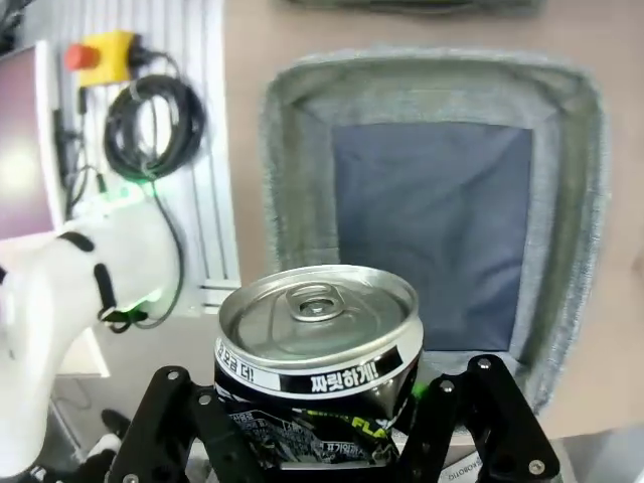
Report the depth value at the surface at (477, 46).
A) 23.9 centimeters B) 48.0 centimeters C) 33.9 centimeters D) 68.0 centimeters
A) 23.9 centimeters
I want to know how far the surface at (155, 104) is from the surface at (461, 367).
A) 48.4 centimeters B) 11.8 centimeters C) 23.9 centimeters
A) 48.4 centimeters
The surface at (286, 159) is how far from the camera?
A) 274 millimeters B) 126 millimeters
A) 274 millimeters
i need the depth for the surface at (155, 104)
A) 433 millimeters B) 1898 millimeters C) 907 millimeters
A) 433 millimeters
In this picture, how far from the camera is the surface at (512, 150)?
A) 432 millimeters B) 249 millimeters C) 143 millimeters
B) 249 millimeters
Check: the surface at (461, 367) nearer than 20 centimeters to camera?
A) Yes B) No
B) No
